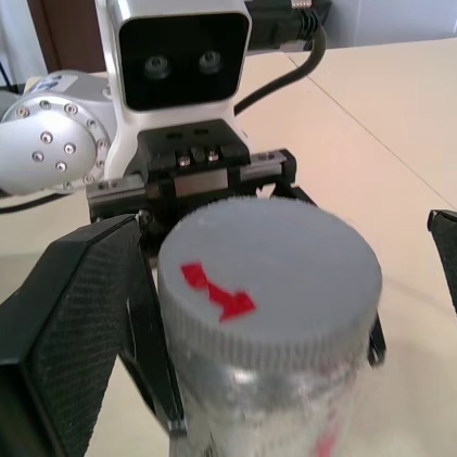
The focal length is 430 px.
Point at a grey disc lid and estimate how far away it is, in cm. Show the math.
Position in the image: (307, 273)
Opposite edges: (159, 285), (380, 285)
Size in pixels = 380 - 159 = 221 px
Real size: about 4.5 cm
Depth = focal length * real size / size in pixels = 430 * 4.5 / 221 = 8.8 cm
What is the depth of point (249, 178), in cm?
15.6
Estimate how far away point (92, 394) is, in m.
0.071
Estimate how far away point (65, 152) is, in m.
0.223
